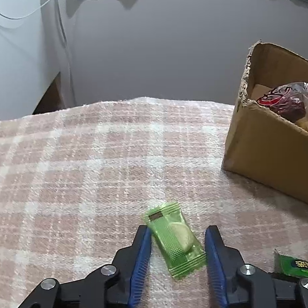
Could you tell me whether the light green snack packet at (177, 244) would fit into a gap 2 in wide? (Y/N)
Y.
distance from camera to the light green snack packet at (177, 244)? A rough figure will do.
About 12 cm.
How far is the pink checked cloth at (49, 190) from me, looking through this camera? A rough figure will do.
About 13 cm.
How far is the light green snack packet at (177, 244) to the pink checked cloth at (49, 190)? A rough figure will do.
About 10 cm.
